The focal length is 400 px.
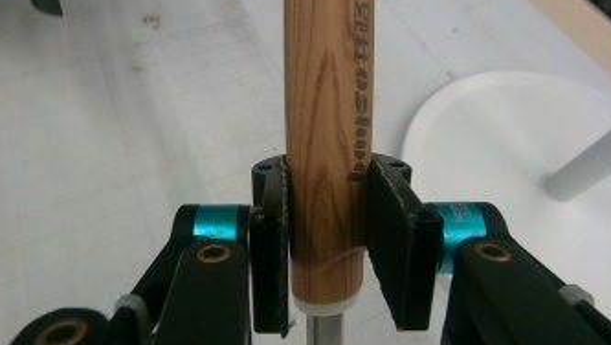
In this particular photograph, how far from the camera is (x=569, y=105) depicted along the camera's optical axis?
30.2cm

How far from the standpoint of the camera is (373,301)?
0.228 metres

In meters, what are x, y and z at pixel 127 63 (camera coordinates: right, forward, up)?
(-0.140, 0.306, 0.086)

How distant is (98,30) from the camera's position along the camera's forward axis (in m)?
0.322

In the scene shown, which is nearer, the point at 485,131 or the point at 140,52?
the point at 485,131

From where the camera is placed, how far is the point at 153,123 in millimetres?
278

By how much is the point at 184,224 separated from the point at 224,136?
0.675 feet

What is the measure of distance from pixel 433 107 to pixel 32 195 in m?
0.277

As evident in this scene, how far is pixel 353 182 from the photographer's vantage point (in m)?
0.096

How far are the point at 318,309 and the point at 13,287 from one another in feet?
0.670

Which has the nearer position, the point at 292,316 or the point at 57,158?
the point at 292,316

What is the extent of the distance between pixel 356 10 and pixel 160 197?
199 mm

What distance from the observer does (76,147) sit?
26.3cm

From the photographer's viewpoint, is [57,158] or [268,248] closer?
[268,248]

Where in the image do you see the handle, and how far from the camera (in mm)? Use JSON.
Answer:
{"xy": [325, 138], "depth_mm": 92}

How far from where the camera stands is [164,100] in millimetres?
290

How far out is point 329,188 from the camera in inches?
3.74

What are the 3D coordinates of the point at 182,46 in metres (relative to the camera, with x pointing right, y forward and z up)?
(-0.100, 0.320, 0.102)
